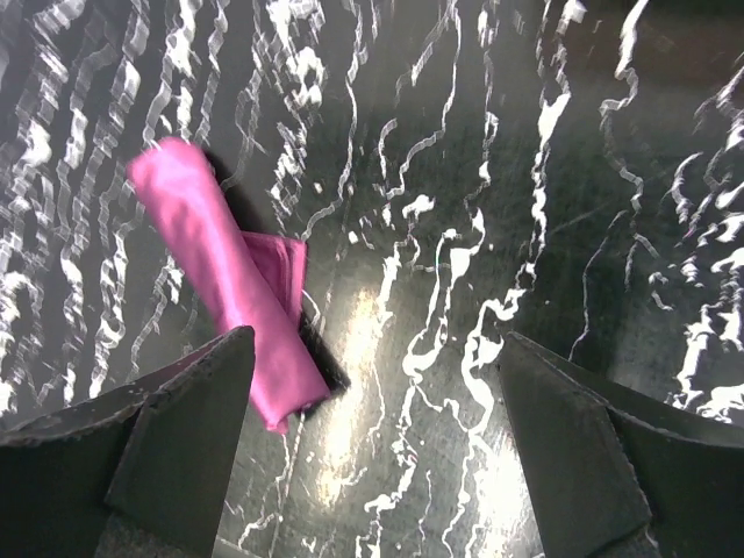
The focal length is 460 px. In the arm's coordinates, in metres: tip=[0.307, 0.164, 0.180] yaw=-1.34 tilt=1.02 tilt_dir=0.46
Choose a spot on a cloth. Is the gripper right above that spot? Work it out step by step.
Cloth: at (177, 188)
Going straight down, the gripper lands at: (460, 337)
Offset right in the picture ≈ -0.205 m
Offset up in the picture ≈ 0.113 m
Picture right, in the arm's axes = (cos(yaw), sin(yaw)) = (cos(-1.34), sin(-1.34)) = (0.229, -0.973)
Picture up, in the arm's axes = (-sin(yaw), cos(yaw)) = (0.973, 0.229)
Move = offset right * picture right + offset up * picture up = -0.205 * (0.229, -0.973) + 0.113 * (0.973, 0.229) = (0.063, 0.225) m
New position = tip + move = (0.307, 0.164) + (0.063, 0.225) = (0.370, 0.389) m
Length of the move = sqrt(0.063^2 + 0.225^2) = 0.234 m
Lined up (within 0.02 m)? 0.234 >= 0.02, so no
